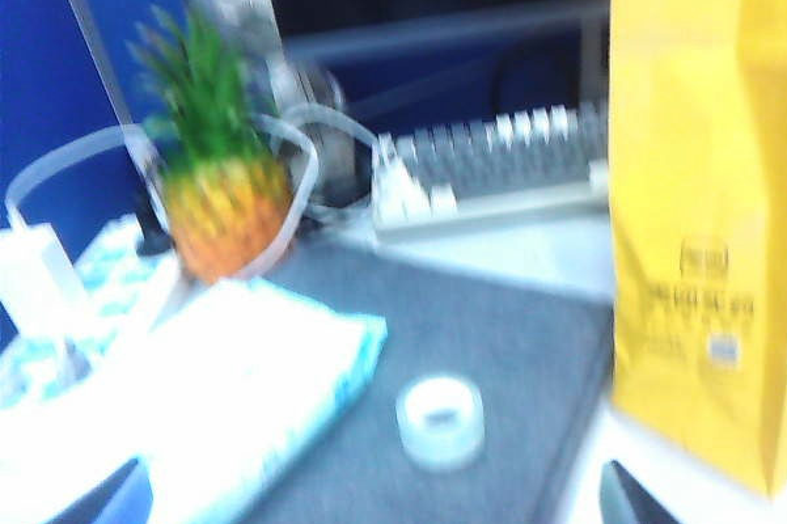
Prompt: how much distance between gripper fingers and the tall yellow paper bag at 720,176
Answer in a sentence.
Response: Measured at the fingertips, my distance to the tall yellow paper bag at 720,176 is 0.202 m.

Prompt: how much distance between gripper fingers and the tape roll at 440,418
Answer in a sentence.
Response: Measured at the fingertips, my distance to the tape roll at 440,418 is 0.227 m.

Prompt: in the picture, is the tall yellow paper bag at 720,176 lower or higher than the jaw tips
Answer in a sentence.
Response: In the picture, the tall yellow paper bag at 720,176 appears higher than the jaw tips.

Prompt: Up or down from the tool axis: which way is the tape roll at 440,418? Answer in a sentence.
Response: To aim directly at the tape roll at 440,418, the end effector must shift, in its own frame, down.

